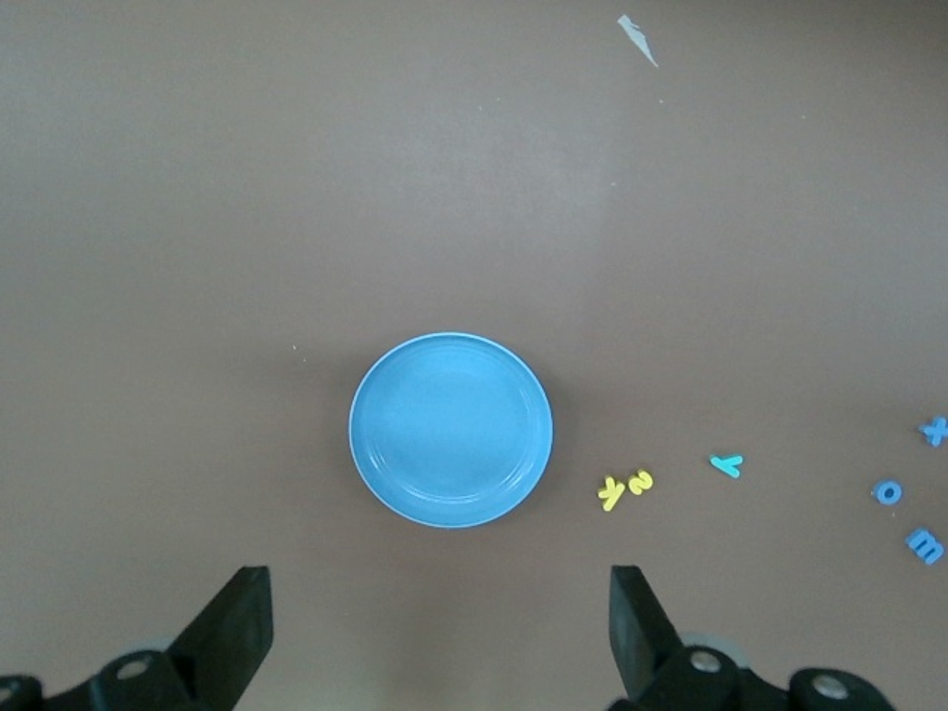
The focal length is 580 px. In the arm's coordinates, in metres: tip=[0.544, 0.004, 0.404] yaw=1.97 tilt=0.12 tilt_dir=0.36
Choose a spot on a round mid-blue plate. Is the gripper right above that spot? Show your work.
Round mid-blue plate: at (449, 418)
Spot straight below the gripper: (469, 340)
Gap right in the image ≈ -0.022 m
Gap up in the image ≈ -0.081 m
Image right, in the arm's axes = (cos(yaw), sin(yaw)) = (cos(1.97), sin(1.97)) = (-0.389, 0.921)
Image up, in the arm's axes = (-sin(yaw), cos(yaw)) = (-0.921, -0.389)
Move = gap right * image right + gap up * image up = -0.022 * (-0.389, 0.921) + (-0.081) * (-0.921, -0.389) = (0.083, 0.011) m
New position = tip + move = (0.544, 0.004) + (0.083, 0.011) = (0.627, 0.015) m
Length of the move = sqrt(0.083^2 + 0.011^2) = 0.084 m
Lined up (within 0.02 m)? 0.084 >= 0.02, so no
